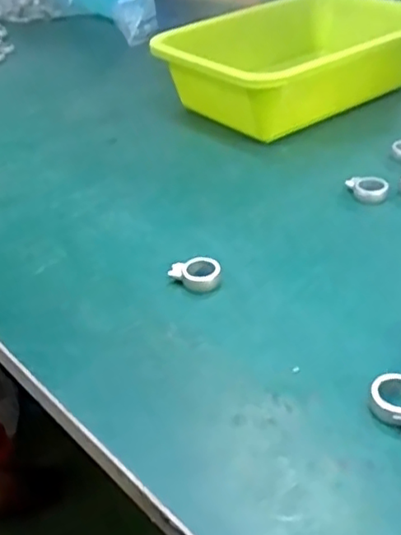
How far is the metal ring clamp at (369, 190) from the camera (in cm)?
50.2
